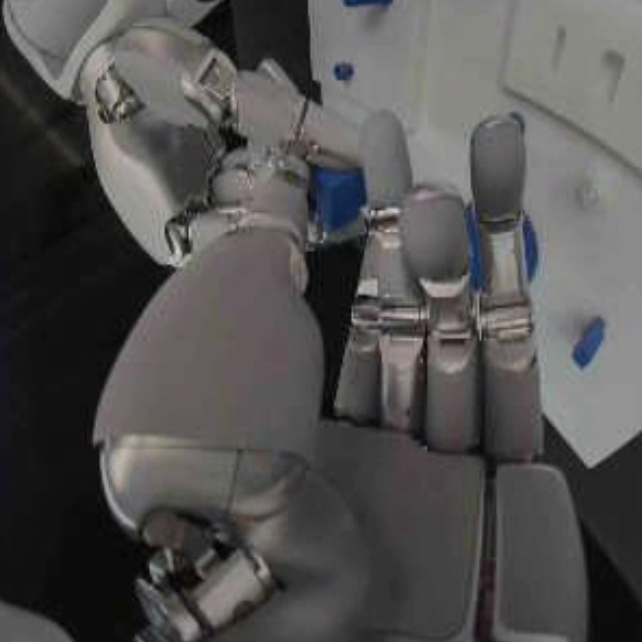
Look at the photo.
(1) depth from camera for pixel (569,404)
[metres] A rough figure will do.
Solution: 0.17 metres
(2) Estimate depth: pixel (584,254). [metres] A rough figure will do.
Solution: 0.12 metres
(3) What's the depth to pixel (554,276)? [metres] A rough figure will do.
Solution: 0.15 metres
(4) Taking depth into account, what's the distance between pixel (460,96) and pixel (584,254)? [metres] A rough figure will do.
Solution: 0.11 metres
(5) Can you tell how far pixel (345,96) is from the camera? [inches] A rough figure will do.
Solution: 9 inches
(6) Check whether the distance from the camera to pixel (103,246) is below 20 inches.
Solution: no
